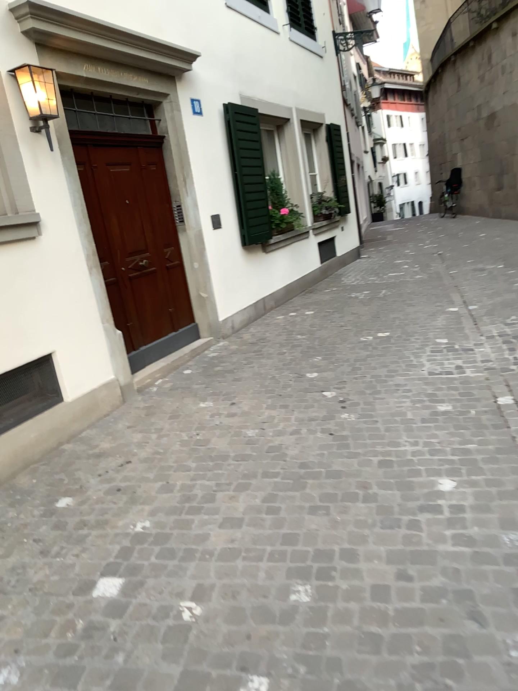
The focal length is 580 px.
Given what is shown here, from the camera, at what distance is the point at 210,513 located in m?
2.75

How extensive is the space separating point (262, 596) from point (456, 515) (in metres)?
0.93

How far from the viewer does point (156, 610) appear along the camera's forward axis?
2.16 metres

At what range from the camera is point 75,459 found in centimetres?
359

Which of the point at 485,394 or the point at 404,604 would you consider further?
the point at 485,394

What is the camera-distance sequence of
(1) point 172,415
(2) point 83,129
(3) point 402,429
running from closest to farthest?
(3) point 402,429 < (1) point 172,415 < (2) point 83,129

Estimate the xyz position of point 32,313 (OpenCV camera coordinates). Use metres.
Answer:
(-1.47, -0.20, 3.72)

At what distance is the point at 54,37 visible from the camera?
3924mm

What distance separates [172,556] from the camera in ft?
8.09

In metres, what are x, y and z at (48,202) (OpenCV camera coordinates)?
(-1.44, -0.96, 3.91)

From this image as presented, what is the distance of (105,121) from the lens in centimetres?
473

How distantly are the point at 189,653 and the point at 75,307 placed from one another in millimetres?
2715

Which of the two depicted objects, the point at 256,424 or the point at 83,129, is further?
the point at 83,129

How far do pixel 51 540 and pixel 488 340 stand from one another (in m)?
3.71

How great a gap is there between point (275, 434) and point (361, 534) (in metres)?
1.20

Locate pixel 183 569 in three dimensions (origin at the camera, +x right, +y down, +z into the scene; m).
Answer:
(-0.32, 0.93, 2.37)

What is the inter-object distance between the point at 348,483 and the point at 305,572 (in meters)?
0.70

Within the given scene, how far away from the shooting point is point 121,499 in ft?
9.84

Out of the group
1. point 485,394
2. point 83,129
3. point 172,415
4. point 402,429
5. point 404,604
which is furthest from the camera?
point 83,129

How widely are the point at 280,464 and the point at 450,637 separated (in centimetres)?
142

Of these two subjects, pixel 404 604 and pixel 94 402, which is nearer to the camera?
pixel 404 604

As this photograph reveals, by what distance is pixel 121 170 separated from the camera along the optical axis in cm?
489

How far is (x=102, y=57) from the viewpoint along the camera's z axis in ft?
14.7
